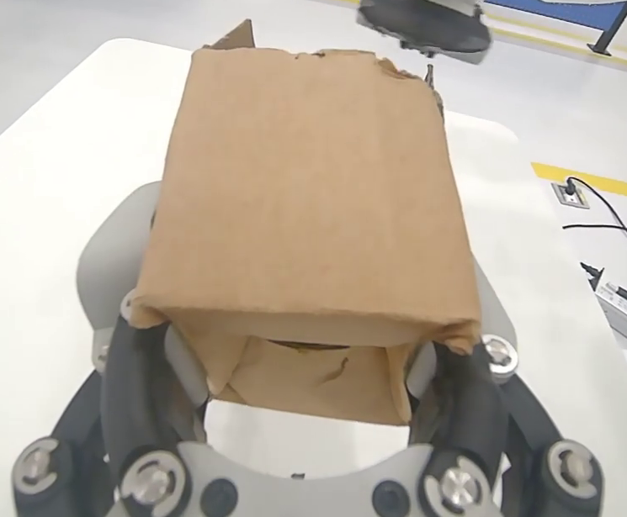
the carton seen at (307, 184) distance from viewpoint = 91 mm
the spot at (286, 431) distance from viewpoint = 260 mm
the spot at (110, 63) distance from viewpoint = 480 mm
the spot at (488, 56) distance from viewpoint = 2346 mm
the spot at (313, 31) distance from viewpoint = 2130 mm
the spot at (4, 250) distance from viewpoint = 296 mm
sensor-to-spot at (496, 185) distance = 475 mm
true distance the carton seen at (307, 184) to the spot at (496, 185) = 449 mm
